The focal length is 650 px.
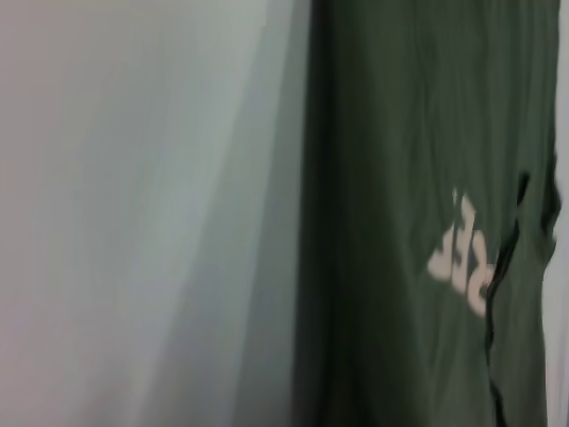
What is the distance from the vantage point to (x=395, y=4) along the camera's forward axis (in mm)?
256

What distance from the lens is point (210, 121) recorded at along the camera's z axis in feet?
0.55

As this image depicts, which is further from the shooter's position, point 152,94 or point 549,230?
point 549,230

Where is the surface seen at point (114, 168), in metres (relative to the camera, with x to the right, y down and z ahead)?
(-0.036, -0.010, 0.137)

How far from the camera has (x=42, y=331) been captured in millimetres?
121

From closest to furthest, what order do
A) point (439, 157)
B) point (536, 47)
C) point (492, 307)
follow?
point (439, 157), point (492, 307), point (536, 47)

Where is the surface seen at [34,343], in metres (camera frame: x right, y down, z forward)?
(-0.047, 0.024, 0.120)

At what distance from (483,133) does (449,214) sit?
86 mm

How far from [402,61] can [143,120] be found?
0.15 metres

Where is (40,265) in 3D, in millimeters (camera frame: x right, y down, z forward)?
(-46, 10, 121)

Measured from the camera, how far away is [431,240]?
30.5cm

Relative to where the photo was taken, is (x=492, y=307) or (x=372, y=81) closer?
(x=372, y=81)

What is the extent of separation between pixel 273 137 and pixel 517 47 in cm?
34.5

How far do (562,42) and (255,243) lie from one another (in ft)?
2.07

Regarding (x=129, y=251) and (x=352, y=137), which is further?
(x=352, y=137)

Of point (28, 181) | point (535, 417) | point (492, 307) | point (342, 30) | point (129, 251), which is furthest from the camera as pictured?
point (535, 417)

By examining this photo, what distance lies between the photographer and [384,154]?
0.775ft

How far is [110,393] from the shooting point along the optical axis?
13.7cm

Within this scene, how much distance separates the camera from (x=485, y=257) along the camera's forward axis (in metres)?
0.41

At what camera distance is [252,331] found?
0.609 ft

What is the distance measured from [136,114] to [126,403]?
0.06 m

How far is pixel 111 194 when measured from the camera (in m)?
0.14
